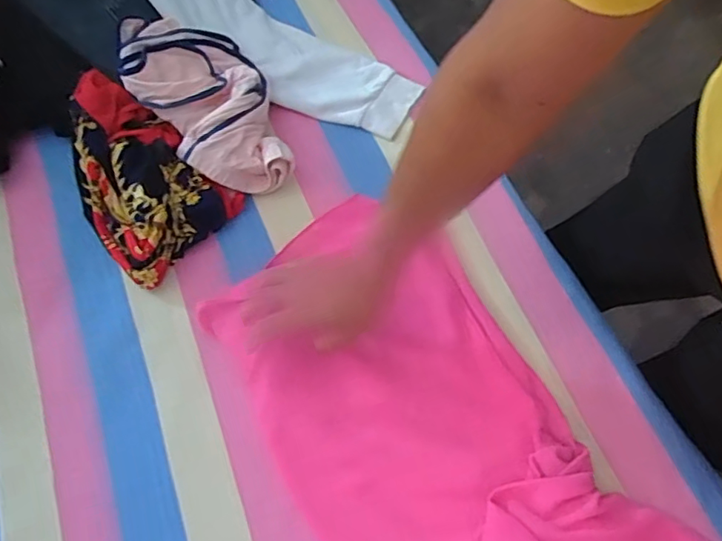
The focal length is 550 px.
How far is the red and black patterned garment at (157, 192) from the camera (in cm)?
62.4
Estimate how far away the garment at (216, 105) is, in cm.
64.2
